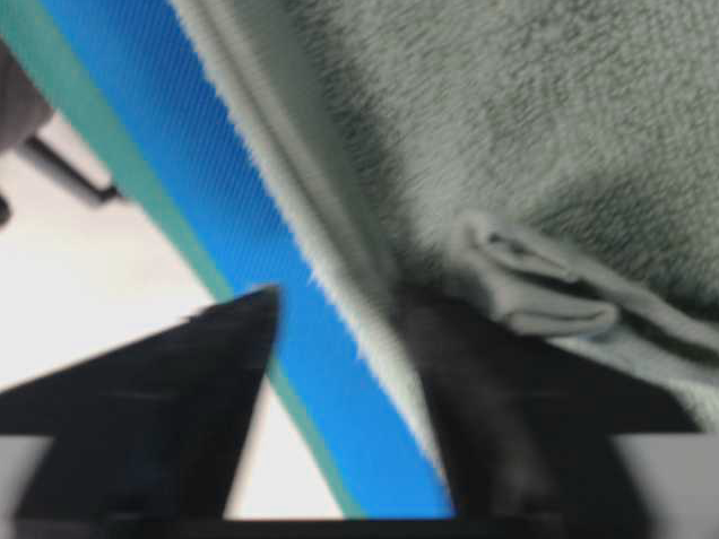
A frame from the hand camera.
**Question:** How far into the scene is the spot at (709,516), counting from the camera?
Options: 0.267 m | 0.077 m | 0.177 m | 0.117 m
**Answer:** 0.077 m

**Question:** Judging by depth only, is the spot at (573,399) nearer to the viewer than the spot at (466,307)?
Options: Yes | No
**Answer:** Yes

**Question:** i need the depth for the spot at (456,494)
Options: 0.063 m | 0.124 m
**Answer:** 0.124 m

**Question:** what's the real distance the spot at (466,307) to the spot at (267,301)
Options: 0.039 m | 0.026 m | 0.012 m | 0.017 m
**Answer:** 0.039 m

